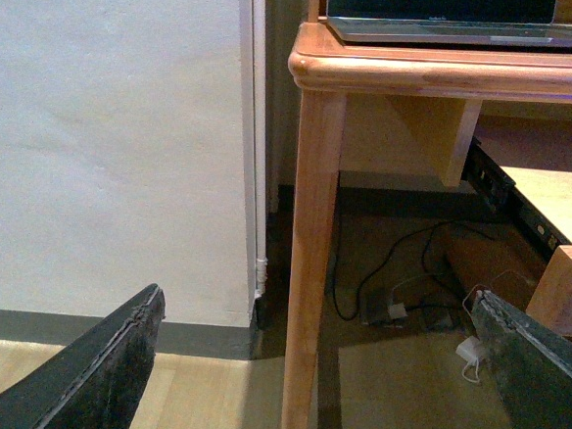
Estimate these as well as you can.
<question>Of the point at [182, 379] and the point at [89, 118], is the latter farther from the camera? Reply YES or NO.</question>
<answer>NO.</answer>
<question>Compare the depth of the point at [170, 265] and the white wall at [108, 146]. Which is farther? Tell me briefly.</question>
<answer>That's the point at [170, 265].</answer>
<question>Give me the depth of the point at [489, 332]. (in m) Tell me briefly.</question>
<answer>That's 0.093m.</answer>
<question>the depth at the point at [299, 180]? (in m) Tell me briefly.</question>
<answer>Estimated at 0.362m.</answer>
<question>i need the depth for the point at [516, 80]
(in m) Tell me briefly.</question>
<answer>Depth: 0.289m.</answer>
